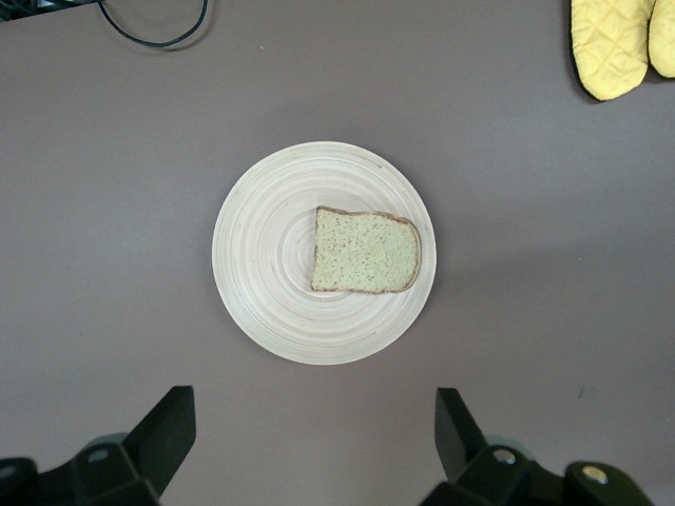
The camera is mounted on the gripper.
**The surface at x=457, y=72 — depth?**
22.4 inches.

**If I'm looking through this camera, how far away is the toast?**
It's about 21.7 inches away.

